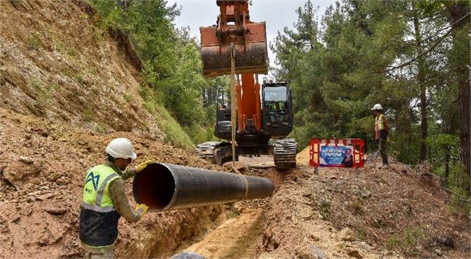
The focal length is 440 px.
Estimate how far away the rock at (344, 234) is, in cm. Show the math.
Opposite edges: (337, 236), (354, 236)
Actual size: about 24.8 cm
Size in the image = 354 - 337 = 17 px
Distance from the camera = focal length * actual size / size in the image = 440 * 24.8 / 17 = 641.9 cm
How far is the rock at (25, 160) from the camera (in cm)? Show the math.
Opposite edges: (19, 157), (33, 162)
Actual size: about 21.5 cm
Size in the image = sqrt((33 - 19)^2 + (162 - 157)^2) = 15 px
Distance from the camera = focal length * actual size / size in the image = 440 * 21.5 / 15 = 630.7 cm
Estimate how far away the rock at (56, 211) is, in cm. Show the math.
Opposite edges: (44, 210), (67, 211)
Actual size: about 28.3 cm
Size in the image = sqrt((67 - 44)^2 + (211 - 210)^2) = 23 px
Distance from the camera = focal length * actual size / size in the image = 440 * 28.3 / 23 = 541.4 cm
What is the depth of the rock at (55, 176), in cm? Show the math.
Opposite edges: (46, 178), (61, 173)
Actual size: about 22.2 cm
Size in the image = sqrt((61 - 46)^2 + (178 - 173)^2) = 16 px
Distance from the camera = focal length * actual size / size in the image = 440 * 22.2 / 16 = 610.5 cm
